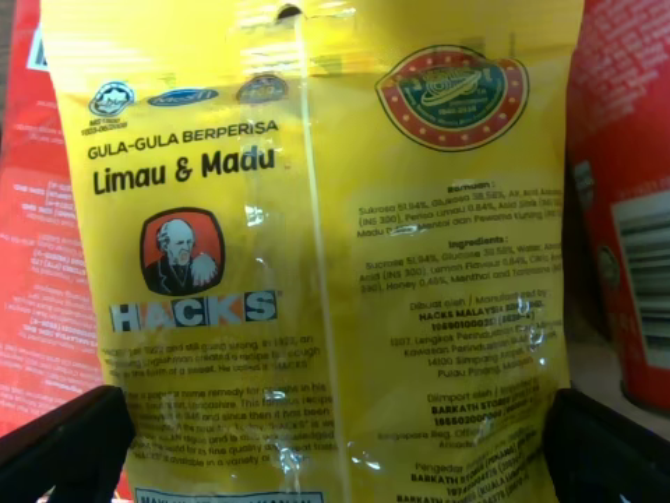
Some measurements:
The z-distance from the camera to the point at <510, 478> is 3.3 inches.
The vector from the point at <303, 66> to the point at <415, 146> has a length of 1.1 inches.
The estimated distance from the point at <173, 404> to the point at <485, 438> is 2.3 inches.
